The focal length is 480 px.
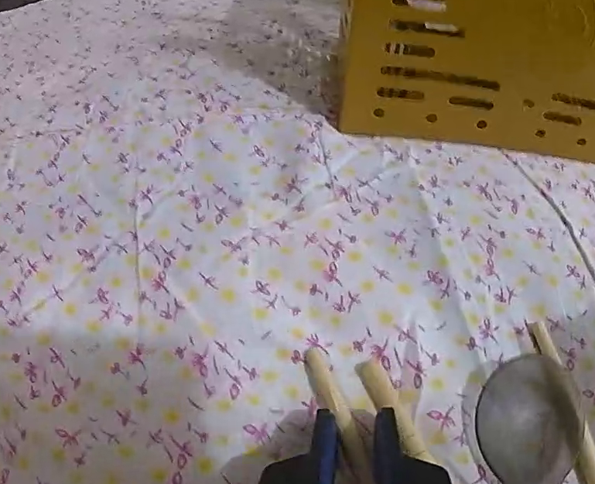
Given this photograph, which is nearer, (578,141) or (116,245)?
(116,245)

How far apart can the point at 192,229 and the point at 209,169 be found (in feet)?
0.099

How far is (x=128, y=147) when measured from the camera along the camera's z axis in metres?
0.192

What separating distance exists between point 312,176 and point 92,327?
0.097 meters

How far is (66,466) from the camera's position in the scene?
0.376 ft

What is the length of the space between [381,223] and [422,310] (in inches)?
1.47

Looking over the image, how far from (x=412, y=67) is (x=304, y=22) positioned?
11.1 centimetres

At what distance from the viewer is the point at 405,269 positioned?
0.516 ft

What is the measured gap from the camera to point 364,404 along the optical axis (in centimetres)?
12.9

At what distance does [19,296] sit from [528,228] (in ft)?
0.622

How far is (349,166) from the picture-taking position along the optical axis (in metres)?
0.188

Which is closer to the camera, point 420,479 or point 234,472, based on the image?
point 420,479

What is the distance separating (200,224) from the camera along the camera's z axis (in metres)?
0.168

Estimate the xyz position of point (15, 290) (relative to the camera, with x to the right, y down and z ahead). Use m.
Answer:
(-0.101, 0.014, 0.149)

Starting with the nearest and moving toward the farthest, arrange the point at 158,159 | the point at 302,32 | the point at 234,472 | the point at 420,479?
the point at 420,479, the point at 234,472, the point at 158,159, the point at 302,32

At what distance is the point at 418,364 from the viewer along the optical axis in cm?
13.6

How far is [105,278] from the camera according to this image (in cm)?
15.3

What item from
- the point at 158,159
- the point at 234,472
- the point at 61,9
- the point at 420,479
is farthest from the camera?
the point at 61,9

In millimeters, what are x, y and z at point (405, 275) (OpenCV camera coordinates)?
(36, 11, 156)

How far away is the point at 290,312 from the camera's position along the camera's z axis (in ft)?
0.483

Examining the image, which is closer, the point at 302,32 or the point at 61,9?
the point at 302,32

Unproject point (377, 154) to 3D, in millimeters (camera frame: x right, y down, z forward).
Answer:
(32, -36, 193)

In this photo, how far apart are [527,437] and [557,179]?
12.2 centimetres
